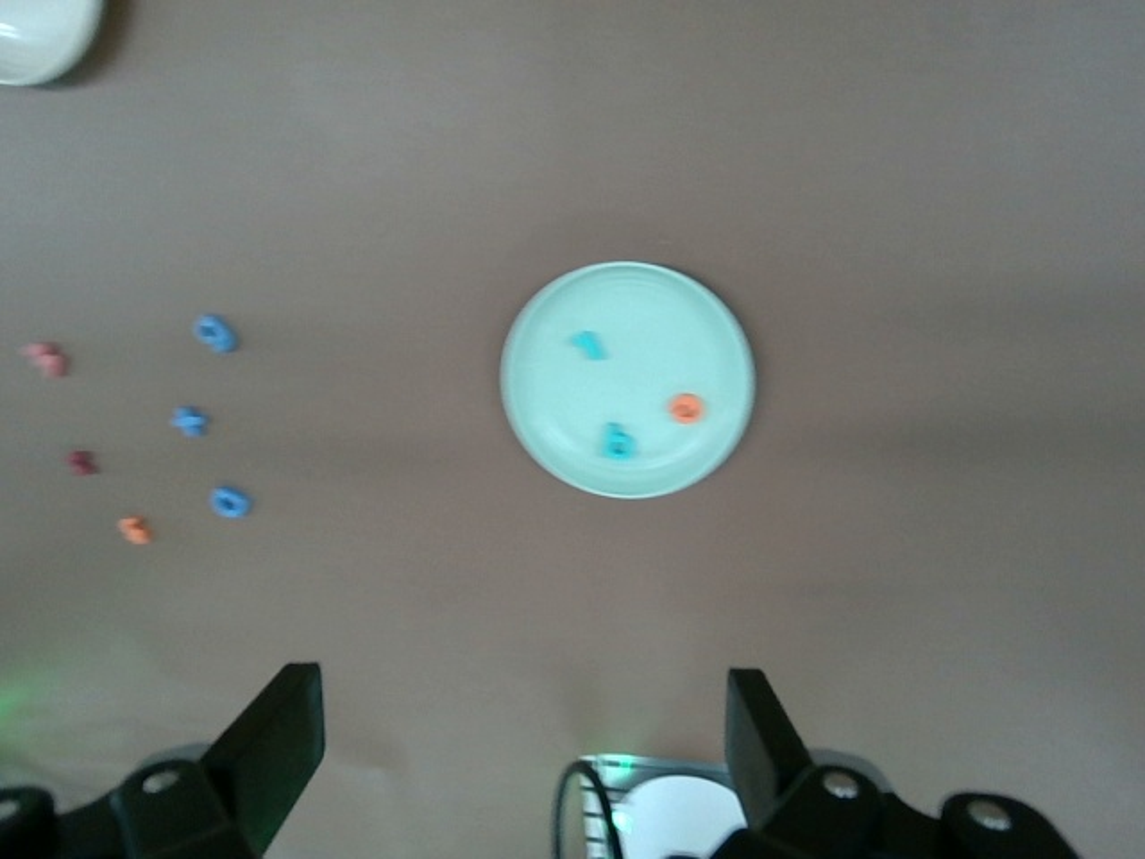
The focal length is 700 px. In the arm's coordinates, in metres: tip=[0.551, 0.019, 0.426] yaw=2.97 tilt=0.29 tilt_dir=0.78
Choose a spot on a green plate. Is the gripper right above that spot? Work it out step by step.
Green plate: pixel (627, 303)
Going straight down, the gripper lands at: (647, 325)
Error right in the picture ≈ -0.016 m
Error up in the picture ≈ 0.017 m
Picture right, in the arm's axes = (cos(yaw), sin(yaw)) = (cos(2.97), sin(2.97)) = (-0.985, 0.171)
Picture up, in the arm's axes = (-sin(yaw), cos(yaw)) = (-0.171, -0.985)
Move = error right × picture right + error up × picture up = -0.016 × (-0.985, 0.171) + 0.017 × (-0.171, -0.985) = (0.013, -0.019) m
Target = tip + move = (0.551, 0.019) + (0.013, -0.019) = (0.564, 0.000) m
Distance to move = √(0.013² + (-0.019)²) = 0.023 m
Lined up (within 0.02 m)? 0.023 ≥ 0.02, so no
